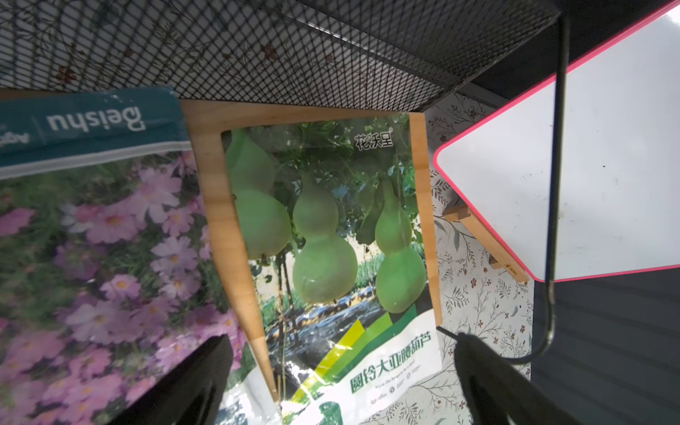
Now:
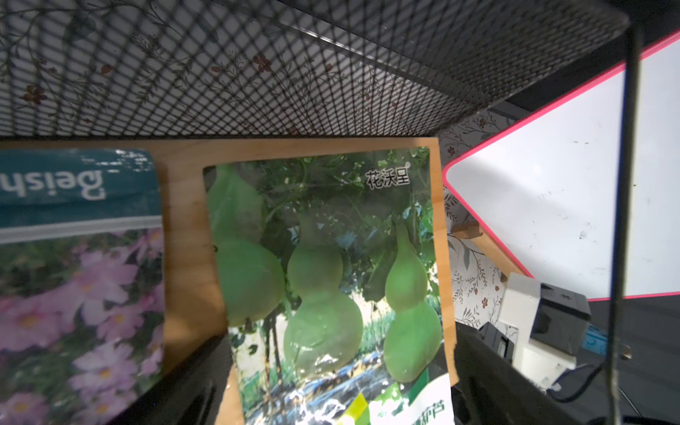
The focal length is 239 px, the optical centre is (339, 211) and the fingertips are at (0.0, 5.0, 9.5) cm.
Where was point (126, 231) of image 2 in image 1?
[167, 152]
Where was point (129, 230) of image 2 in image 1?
[169, 152]
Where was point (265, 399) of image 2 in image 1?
[280, 319]
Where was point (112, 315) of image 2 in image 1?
[170, 215]
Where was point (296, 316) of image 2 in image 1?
[301, 254]
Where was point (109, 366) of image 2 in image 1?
[176, 253]
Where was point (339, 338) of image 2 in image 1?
[338, 273]
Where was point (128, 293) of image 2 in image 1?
[178, 198]
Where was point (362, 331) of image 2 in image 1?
[357, 269]
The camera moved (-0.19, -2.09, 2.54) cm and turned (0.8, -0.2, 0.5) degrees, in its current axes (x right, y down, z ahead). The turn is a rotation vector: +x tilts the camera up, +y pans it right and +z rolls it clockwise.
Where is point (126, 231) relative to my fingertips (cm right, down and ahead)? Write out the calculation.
Match in image 1: (167, 152)
Lens distortion: small, but non-square pixels can throw off triangulation
Depth by eye ≈ 7.8 cm
Right of the camera = (x − centre x) × depth / focal length = (126 − 339) × 7.8 / 239 = -7.0 cm
Down from the camera = (y − centre y) × depth / focal length = (231 − 211) × 7.8 / 239 = 0.7 cm
From the fingertips = (right, down, depth) − fingertips = (-7.0, 0.7, 7.8) − (0.0, 5.0, 9.5) = (-7.0, -4.3, -1.7) cm
Would closing now pinch that exact spot? no
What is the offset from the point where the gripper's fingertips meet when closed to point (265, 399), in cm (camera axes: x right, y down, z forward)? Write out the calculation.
Match in image 1: (280, 319)
Lens distortion: small
Without the rotation = (280, 319) rotated by (-0.8, 0.2, -0.5) degrees = (281, 323)
Parallax in y = 323 − 399 = -76 px
Pixels from centre = 323 − 211 = 112 px
Depth = (focal length × move down − pixels from centre × move ahead) / parallax = (239 × (-2.09) − 112 × 2.54) / (-76) = (-499.51 − 284.48) / (-76) = -783.99 / (-76) = 10.3 cm
Right of the camera ≈ -3.2 cm
Down from the camera ≈ 7.6 cm
From the fingertips = (right, down, depth) − fingertips = (-3.2, 7.6, 10.3) − (0.0, 5.0, 9.5) = (-3.2, 2.6, 0.8) cm
Would closing now pinch that exact spot? no
